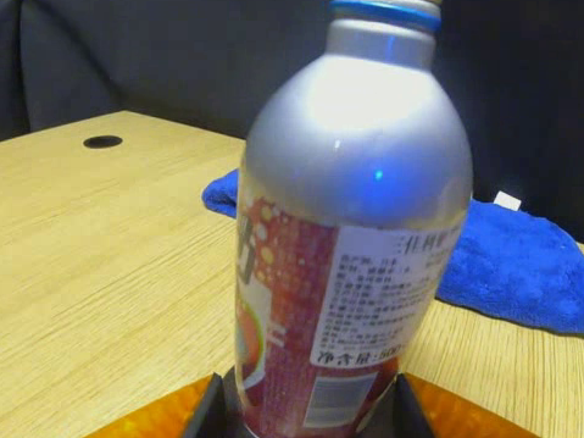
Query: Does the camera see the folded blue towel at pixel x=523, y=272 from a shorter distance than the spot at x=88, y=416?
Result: nope
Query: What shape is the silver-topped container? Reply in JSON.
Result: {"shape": "cylindrical, narrowing to a neck"}
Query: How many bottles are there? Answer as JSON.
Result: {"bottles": 1}
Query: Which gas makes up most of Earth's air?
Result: Nitrogen
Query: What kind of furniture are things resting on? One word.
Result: Table
